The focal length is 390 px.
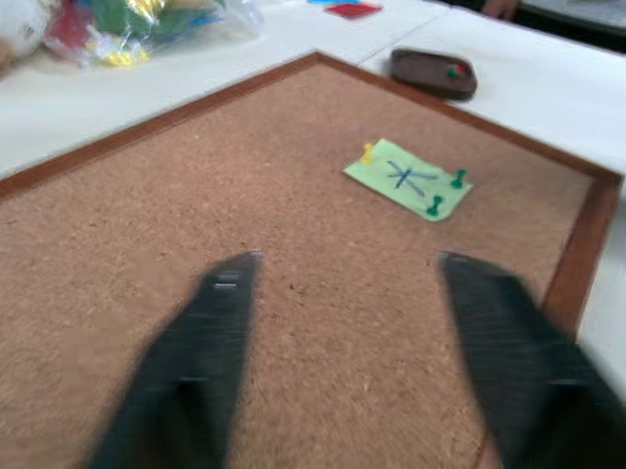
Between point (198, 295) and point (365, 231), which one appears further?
point (365, 231)

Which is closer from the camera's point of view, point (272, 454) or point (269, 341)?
point (272, 454)

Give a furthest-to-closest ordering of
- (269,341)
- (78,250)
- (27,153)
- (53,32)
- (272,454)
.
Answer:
1. (53,32)
2. (27,153)
3. (78,250)
4. (269,341)
5. (272,454)

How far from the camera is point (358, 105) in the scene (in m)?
0.335

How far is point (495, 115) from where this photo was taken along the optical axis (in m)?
0.362

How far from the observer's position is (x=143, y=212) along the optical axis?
8.58 inches

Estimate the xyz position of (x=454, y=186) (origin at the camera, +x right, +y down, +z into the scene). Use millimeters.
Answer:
(98, -35, 260)

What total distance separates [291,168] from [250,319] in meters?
0.186

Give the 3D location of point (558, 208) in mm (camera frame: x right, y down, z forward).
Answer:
(170, -19, 259)

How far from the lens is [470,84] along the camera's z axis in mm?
382

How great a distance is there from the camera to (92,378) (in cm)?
15.5

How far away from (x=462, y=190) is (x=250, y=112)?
17.2 cm

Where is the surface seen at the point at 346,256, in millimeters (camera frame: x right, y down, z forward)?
(20, 11, 210)

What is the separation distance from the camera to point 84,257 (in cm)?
19.4

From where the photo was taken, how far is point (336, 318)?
0.604 ft

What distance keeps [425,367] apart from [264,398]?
0.237 ft

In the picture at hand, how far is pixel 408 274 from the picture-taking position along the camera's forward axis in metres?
0.206

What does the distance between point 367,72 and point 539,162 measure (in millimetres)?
173

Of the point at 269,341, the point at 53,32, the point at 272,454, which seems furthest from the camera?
the point at 53,32

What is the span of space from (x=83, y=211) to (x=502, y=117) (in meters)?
0.357

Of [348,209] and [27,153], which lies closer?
[348,209]

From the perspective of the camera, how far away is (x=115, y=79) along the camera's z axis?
0.343 meters
